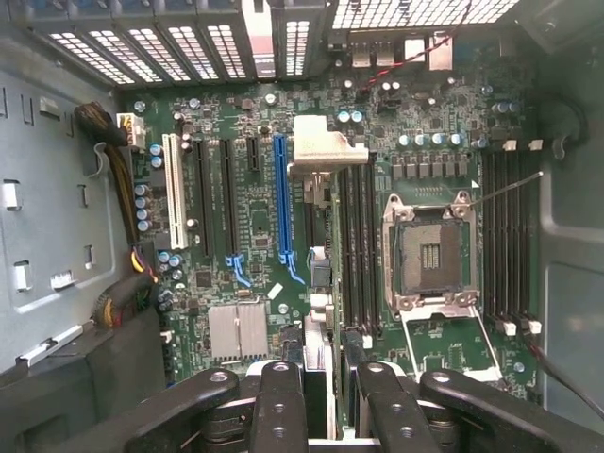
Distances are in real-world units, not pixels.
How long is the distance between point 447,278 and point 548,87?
16.6cm

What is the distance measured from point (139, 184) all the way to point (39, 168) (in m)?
0.097

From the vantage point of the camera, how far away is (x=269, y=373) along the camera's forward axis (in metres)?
0.103

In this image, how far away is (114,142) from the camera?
0.231 metres

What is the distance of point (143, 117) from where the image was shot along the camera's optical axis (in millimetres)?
284

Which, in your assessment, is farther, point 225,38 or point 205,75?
point 205,75

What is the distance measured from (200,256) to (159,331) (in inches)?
2.51

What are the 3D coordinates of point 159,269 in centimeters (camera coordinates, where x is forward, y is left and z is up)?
(29.0, 11.1, -3.0)

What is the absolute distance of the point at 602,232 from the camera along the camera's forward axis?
0.802ft

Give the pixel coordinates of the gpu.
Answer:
(319,283)

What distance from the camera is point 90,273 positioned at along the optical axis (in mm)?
234

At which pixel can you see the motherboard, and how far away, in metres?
[256,246], 0.295 metres

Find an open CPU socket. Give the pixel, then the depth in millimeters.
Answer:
(430, 250), 298 millimeters

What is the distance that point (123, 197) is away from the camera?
27.6cm

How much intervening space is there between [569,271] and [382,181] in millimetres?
153

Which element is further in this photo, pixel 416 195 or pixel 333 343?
pixel 416 195

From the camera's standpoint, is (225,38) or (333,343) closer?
(333,343)

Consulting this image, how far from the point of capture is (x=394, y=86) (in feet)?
0.906

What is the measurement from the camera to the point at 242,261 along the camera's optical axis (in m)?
0.292

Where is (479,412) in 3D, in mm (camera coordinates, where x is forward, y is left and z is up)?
(88, -43, -43)
